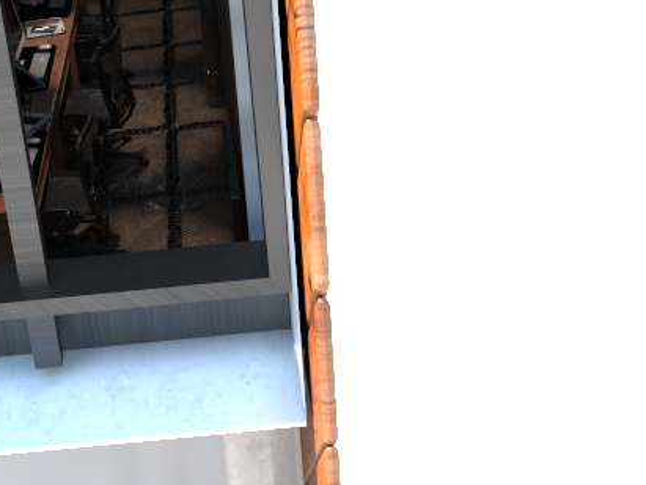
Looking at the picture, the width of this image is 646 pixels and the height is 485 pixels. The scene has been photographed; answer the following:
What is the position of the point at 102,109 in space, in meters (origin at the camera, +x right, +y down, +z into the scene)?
(-1.66, -1.00, 10.36)

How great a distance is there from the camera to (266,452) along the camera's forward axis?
12.1 ft

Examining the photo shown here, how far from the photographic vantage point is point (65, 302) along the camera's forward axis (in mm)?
2900

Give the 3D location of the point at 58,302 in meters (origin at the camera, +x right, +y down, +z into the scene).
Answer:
(-0.55, 0.13, 2.90)

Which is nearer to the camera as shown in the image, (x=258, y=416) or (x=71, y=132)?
(x=258, y=416)

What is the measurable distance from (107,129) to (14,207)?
8381 mm

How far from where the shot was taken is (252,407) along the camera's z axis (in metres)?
2.95

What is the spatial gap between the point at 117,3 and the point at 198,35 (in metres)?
1.24

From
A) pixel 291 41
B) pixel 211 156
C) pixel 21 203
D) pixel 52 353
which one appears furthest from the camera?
pixel 211 156

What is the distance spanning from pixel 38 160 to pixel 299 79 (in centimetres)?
709

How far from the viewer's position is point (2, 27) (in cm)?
262

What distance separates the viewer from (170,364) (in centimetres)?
309

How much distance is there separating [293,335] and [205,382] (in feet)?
0.76

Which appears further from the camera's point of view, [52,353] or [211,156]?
[211,156]

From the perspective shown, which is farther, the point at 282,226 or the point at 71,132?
the point at 71,132

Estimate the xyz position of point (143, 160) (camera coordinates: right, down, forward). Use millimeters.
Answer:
(-1362, -620, 10503)

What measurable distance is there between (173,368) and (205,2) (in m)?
8.07

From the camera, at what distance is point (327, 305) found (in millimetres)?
2465

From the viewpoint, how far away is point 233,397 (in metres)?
2.98

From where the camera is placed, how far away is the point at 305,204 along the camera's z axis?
7.92ft

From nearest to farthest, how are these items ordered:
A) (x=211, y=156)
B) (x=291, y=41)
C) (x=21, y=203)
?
1. (x=291, y=41)
2. (x=21, y=203)
3. (x=211, y=156)

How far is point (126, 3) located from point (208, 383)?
10809 millimetres

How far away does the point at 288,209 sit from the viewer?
2752mm
